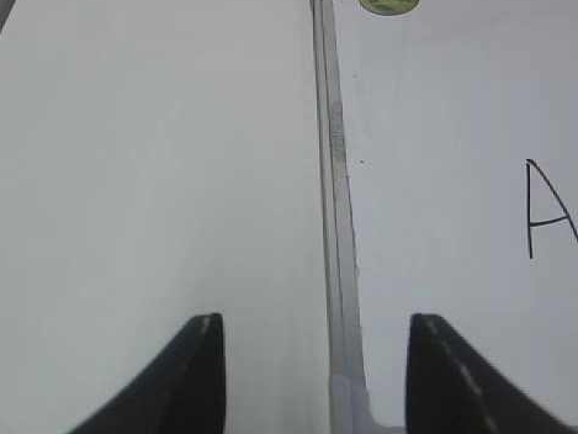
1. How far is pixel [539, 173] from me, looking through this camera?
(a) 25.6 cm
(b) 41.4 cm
(b) 41.4 cm
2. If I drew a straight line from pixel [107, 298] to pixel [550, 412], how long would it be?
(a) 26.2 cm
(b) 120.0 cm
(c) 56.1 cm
(a) 26.2 cm
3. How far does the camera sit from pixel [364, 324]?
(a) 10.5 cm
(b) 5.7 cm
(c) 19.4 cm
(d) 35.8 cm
(d) 35.8 cm
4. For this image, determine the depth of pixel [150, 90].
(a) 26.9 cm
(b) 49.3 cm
(b) 49.3 cm
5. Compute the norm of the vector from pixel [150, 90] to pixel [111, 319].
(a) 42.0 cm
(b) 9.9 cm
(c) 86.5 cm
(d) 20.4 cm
(d) 20.4 cm
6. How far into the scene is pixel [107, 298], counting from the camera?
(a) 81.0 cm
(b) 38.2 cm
(b) 38.2 cm
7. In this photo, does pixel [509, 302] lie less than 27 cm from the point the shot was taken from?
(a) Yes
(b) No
(b) No
